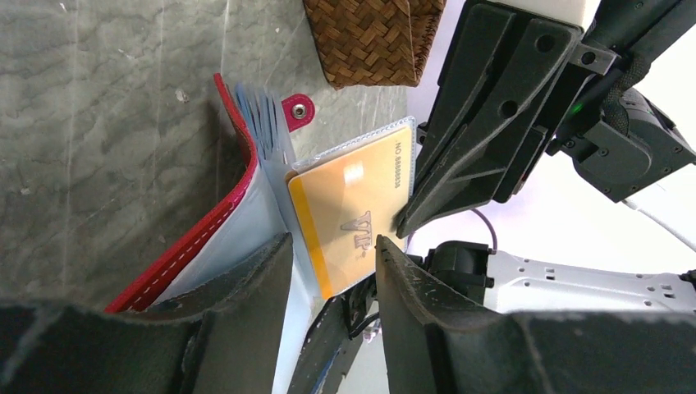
Euclidean distance to the tan-orange credit card from fingertips:
1.7 centimetres
